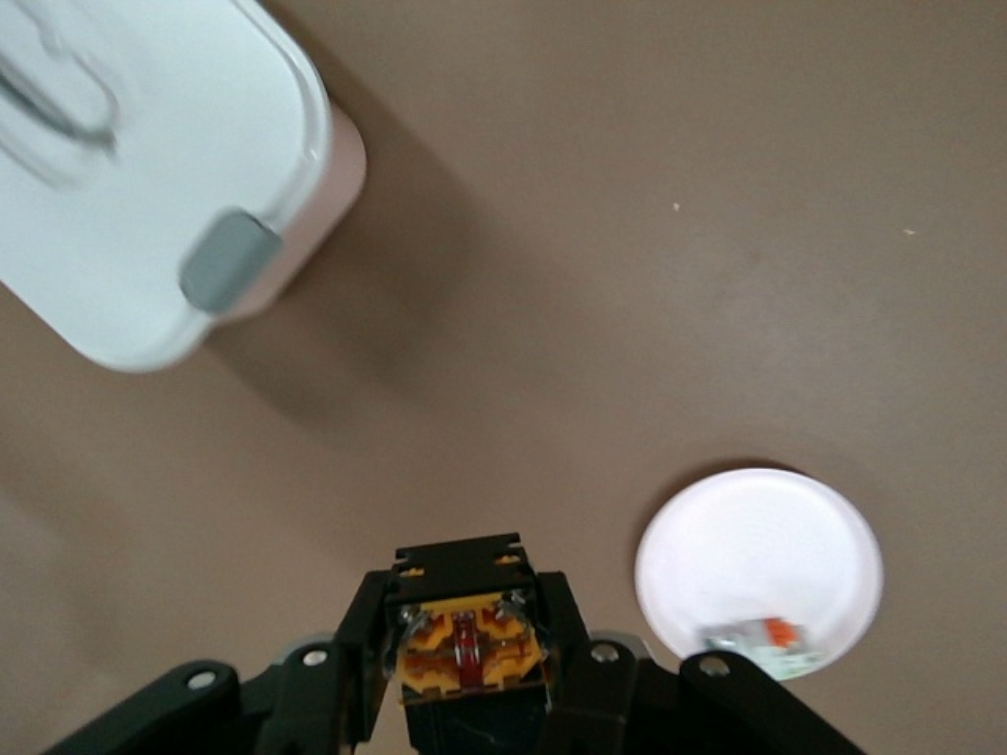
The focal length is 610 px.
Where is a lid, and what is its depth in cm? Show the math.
Location: (760, 562)
Edge pixels: (641, 544), (879, 595)
Size in the image = sqrt((879 - 641)^2 + (595 - 544)^2) = 243 px
Physical size ≈ 19.0 cm
Distance from the camera = focal length * physical size / size in the image = 610 * 19.0 / 243 = 47.7 cm
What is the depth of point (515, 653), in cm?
13.4
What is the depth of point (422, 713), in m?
0.133
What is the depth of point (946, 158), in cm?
42.8
